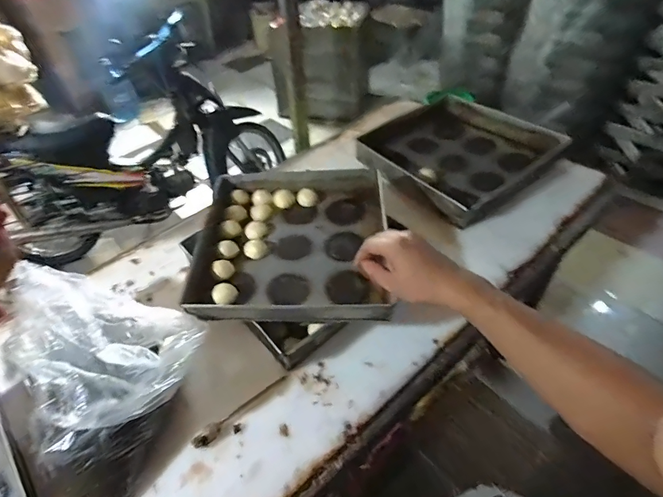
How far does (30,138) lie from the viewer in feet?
5.923

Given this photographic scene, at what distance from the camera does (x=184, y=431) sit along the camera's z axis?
0.691 meters

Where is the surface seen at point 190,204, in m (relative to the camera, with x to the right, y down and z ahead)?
(-0.868, -0.274, 2.375)

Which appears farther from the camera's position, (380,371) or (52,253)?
(52,253)

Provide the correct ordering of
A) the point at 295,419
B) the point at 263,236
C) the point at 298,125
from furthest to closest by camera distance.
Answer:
the point at 298,125
the point at 263,236
the point at 295,419

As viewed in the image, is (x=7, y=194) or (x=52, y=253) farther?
(x=52, y=253)

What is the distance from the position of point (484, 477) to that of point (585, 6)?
2.408 metres

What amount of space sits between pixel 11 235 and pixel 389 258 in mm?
2254

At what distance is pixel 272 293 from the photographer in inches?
32.06

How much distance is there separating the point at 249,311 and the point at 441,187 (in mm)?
637

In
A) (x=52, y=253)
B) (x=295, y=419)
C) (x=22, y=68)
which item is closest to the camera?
(x=295, y=419)

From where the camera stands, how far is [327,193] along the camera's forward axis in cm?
98.3

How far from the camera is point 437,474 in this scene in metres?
1.469

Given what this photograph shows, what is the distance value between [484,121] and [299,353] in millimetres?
950

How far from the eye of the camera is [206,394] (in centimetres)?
80.9

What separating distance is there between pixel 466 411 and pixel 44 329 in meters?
1.562

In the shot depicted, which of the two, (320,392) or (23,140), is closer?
(320,392)

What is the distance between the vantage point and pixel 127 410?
0.591 meters

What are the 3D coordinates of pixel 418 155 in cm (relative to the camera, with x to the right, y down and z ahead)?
(26.8, -29.2, 127.4)

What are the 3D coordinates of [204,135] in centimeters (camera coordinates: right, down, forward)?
(-71.5, -63.4, 217.4)

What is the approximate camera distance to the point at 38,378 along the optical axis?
1.983ft

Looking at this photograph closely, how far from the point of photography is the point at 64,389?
59.9cm

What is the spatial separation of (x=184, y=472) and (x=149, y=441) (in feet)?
0.254
